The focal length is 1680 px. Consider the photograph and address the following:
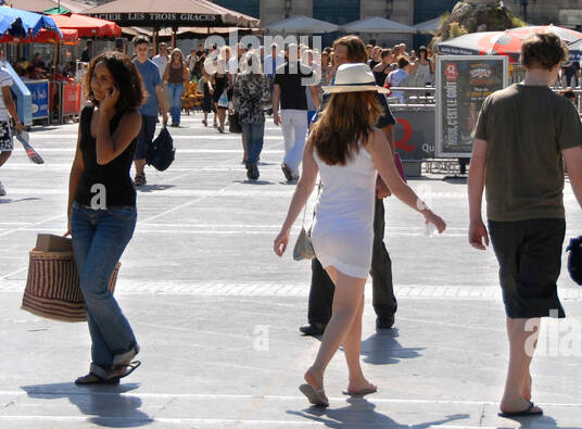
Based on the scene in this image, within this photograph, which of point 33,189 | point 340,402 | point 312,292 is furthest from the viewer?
point 33,189

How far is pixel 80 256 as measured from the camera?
8287mm

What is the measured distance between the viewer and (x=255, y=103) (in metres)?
20.8

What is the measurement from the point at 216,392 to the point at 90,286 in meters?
0.82

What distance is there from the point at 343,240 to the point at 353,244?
50 millimetres

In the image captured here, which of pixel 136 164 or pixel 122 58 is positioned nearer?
pixel 122 58

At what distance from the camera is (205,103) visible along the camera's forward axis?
37268 mm

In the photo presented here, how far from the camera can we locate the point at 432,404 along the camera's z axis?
7861 mm

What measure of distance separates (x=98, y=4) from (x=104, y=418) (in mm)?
36793

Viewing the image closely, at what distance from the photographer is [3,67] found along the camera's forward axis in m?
18.7

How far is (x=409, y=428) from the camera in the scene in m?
7.37

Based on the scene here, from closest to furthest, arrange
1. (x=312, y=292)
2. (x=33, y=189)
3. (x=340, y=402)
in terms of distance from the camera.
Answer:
(x=340, y=402), (x=312, y=292), (x=33, y=189)

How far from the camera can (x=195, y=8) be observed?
38372mm

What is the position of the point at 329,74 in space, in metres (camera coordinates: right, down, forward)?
(0.36, -1.32, 15.85)

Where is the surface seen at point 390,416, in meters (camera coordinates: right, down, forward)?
(0.44, 0.90, 7.61)

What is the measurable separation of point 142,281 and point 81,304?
10.5 feet

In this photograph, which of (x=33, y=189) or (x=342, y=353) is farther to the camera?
(x=33, y=189)

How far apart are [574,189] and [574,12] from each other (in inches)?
2624

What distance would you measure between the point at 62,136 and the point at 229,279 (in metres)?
19.4

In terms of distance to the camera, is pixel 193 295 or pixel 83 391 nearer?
pixel 83 391

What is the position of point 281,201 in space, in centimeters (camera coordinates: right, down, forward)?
(-10, -14, 1770)

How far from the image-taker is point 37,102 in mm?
34124

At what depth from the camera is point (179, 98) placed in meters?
36.9
